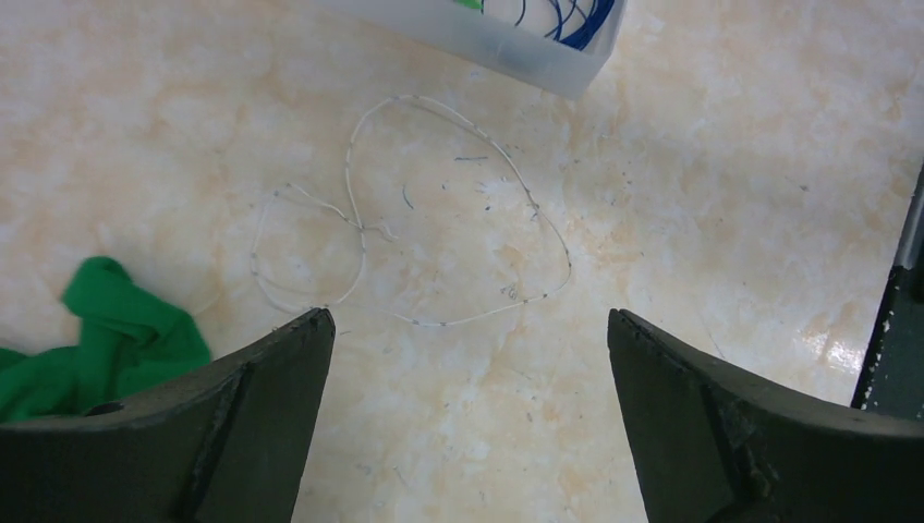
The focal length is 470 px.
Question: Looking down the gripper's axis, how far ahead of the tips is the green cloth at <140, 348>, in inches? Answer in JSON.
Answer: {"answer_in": 2.4}

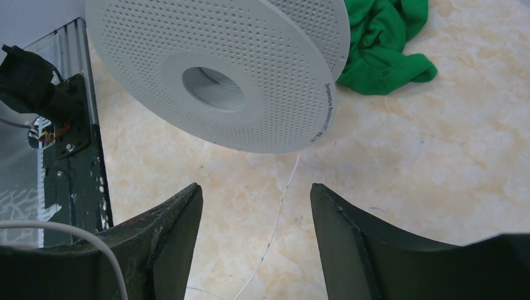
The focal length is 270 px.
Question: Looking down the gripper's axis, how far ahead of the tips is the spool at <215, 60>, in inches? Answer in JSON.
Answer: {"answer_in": 3.5}

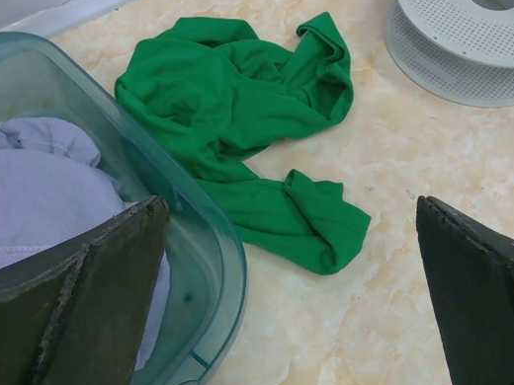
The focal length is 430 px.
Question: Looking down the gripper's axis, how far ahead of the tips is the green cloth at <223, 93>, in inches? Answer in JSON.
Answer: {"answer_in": 8.3}

